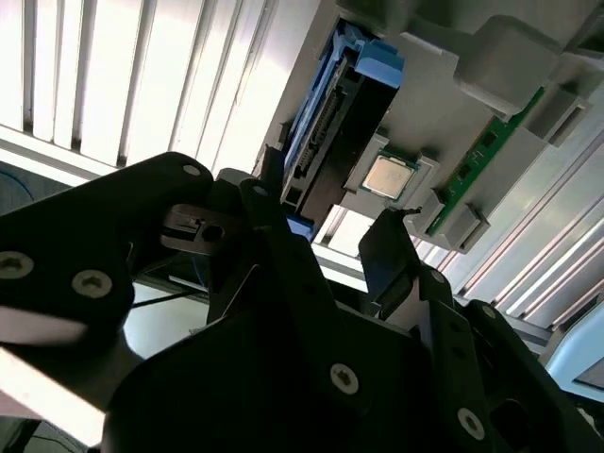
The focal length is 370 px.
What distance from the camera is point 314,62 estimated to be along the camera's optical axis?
0.886 feet

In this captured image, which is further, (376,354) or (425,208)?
(425,208)

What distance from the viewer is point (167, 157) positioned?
10.7 centimetres

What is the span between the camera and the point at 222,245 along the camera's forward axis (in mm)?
110

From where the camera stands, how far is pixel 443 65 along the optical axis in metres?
0.266

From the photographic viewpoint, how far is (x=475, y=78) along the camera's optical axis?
0.142 meters

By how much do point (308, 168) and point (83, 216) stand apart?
9.5cm

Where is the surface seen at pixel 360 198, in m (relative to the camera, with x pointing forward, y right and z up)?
(0.324, 0.052, 0.022)

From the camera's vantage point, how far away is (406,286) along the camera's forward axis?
0.119 metres

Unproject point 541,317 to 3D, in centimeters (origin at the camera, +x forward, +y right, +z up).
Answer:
(40.7, 26.5, -10.3)

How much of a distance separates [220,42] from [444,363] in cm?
26.8

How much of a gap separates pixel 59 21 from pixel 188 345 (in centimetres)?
30.4

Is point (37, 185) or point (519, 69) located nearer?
point (519, 69)

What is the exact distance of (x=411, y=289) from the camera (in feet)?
0.379

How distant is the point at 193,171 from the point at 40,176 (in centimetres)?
145.3

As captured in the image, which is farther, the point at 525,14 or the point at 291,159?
the point at 525,14

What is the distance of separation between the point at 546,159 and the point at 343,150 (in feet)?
0.799

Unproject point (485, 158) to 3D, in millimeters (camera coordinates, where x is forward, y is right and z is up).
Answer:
(277, 138, 50)

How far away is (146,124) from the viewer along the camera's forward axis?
30.7cm

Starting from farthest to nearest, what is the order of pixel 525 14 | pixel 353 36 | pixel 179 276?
pixel 179 276 → pixel 525 14 → pixel 353 36

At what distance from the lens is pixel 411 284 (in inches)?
4.58

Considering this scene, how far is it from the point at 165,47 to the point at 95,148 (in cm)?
11.2

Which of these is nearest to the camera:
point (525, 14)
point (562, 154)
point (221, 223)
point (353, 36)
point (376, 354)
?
point (376, 354)
